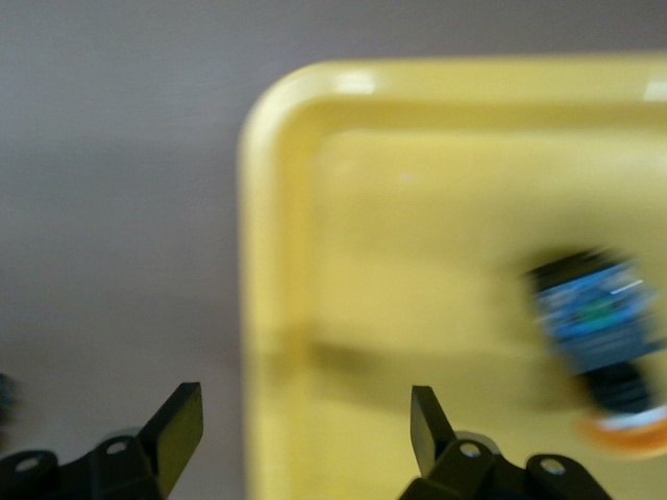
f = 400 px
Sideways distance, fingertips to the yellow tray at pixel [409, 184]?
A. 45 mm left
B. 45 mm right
B
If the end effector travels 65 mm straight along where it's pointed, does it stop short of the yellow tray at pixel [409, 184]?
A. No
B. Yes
A
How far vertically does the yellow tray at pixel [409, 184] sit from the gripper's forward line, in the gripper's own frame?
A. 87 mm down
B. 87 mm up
B
